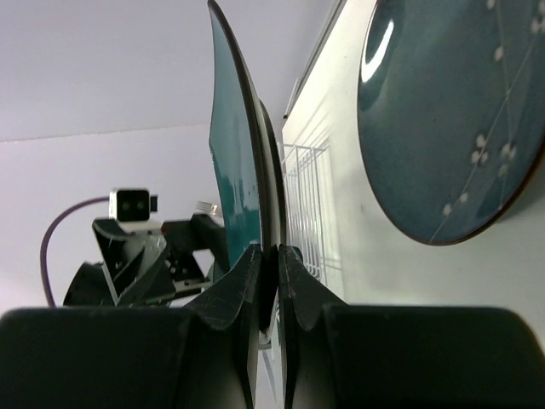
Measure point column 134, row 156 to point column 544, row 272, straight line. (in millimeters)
877mm
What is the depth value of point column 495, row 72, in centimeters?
18.6cm
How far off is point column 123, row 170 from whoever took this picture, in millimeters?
870mm
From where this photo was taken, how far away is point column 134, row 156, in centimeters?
87.7cm
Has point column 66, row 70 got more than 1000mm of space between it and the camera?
No
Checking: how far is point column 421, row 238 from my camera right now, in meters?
0.240m
